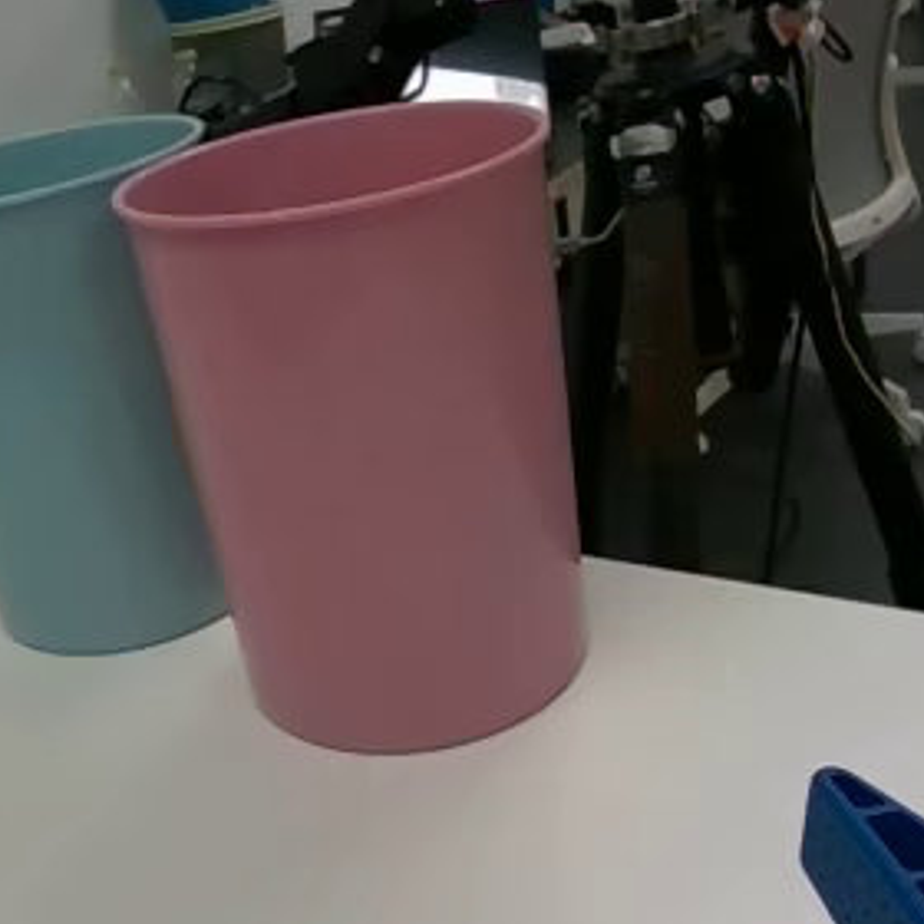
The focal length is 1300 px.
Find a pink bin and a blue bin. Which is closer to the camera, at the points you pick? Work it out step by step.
Pink bin: at (364, 367), depth ≈ 43.7 cm
Blue bin: at (18, 301), depth ≈ 54.2 cm
Comparison: 43.7 < 54.2
Closer to the camera: pink bin
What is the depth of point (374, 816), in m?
0.480
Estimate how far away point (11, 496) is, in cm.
59.1
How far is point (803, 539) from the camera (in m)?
2.111
